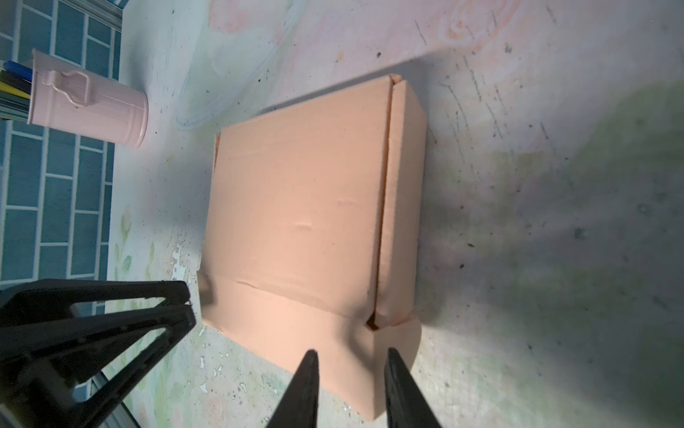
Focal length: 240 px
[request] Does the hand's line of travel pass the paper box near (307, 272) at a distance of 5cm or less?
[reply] yes
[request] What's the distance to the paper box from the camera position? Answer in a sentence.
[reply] It's roughly 12.2cm from the lens.
